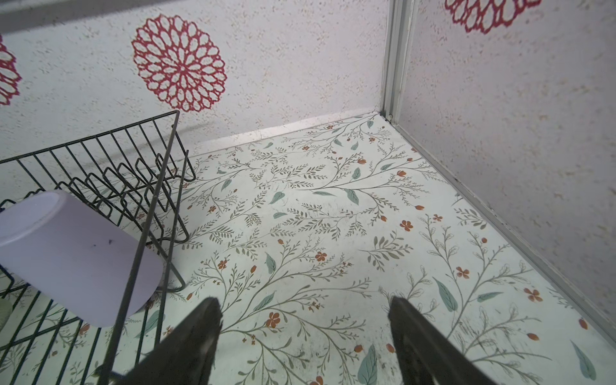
### between the spot at pixel (382, 201) and the spot at pixel (522, 296) which is further from camera
The spot at pixel (382, 201)

### Can you tell how far the spot at pixel (498, 44) is from the camera?
0.292 m

### Q: distance between the spot at pixel (498, 44) and the spot at pixel (331, 212)?
0.316 m

